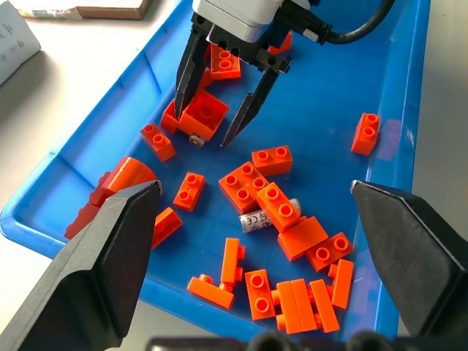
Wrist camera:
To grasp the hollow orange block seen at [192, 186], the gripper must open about 1.6 centimetres.
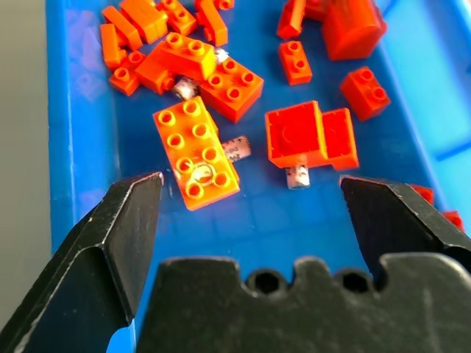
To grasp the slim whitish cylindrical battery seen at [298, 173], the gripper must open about 1.3 centimetres.
